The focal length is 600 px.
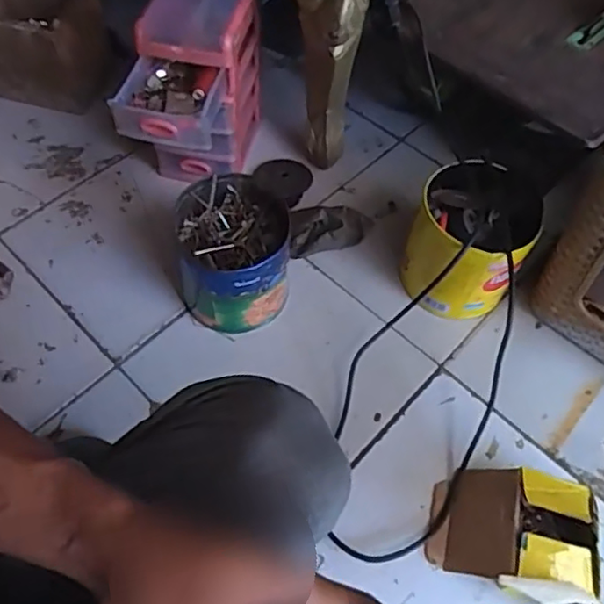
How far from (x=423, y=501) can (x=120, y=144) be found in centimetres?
69.0

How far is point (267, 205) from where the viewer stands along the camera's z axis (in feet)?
2.481

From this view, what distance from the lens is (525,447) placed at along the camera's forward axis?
0.743 meters

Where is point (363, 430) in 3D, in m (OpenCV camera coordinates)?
(0.074, 0.154, 0.743)

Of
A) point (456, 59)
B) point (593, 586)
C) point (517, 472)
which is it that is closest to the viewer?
point (593, 586)

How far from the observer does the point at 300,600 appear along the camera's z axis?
299 mm

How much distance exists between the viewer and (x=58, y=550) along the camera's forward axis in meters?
0.309

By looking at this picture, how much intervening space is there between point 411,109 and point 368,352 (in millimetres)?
484

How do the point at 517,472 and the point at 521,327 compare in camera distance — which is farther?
the point at 521,327

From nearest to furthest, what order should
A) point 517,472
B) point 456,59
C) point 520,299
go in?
point 517,472
point 456,59
point 520,299

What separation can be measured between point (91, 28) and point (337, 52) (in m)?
0.491

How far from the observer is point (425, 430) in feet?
2.463

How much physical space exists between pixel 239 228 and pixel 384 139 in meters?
0.387

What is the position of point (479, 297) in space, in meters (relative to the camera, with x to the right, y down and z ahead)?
(0.225, -0.008, 0.774)

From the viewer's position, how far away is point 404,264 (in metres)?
0.848

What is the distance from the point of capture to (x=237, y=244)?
72.5 centimetres

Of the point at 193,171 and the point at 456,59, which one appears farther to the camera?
the point at 193,171

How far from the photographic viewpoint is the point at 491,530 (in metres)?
0.663

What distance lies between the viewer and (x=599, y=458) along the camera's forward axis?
0.745 meters

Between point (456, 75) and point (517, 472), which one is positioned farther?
point (456, 75)

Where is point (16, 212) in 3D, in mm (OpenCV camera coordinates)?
(-428, -134, 873)

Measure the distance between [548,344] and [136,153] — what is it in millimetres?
681

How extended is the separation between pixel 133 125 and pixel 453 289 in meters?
0.448
